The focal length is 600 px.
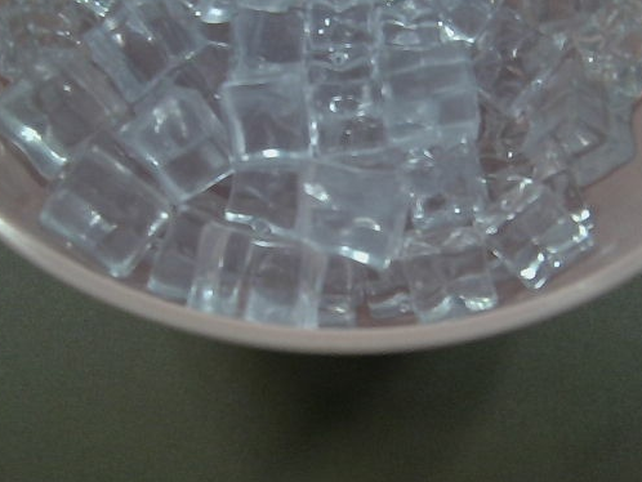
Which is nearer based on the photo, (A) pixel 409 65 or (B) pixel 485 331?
(B) pixel 485 331

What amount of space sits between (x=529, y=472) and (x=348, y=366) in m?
0.06

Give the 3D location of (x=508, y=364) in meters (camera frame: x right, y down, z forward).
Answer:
(0.059, 0.039, 0.192)

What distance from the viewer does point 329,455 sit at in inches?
7.09

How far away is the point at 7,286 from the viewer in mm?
198

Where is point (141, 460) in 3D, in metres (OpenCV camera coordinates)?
(-0.053, 0.065, 0.178)

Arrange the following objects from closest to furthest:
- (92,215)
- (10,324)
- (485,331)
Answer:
(485,331) < (92,215) < (10,324)

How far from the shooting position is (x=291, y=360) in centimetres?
19.1

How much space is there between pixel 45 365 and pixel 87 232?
0.07 m

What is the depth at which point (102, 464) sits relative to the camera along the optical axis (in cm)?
17.8

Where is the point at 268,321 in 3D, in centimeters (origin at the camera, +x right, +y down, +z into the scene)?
(-1.1, 1.7, 13.0)

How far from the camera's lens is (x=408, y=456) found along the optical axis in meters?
0.18

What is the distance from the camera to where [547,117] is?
167 mm

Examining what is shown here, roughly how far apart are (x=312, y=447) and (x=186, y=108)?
0.10 meters

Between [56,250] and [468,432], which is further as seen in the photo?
[468,432]

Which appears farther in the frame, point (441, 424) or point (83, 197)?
point (441, 424)

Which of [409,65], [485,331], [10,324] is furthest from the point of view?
[10,324]

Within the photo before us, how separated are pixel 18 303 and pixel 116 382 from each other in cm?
4.4

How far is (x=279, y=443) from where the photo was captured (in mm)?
181

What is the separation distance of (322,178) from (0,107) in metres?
0.08

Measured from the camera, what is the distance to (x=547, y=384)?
19.0cm

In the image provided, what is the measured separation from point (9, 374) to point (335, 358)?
0.10 meters

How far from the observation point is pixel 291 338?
0.323 feet
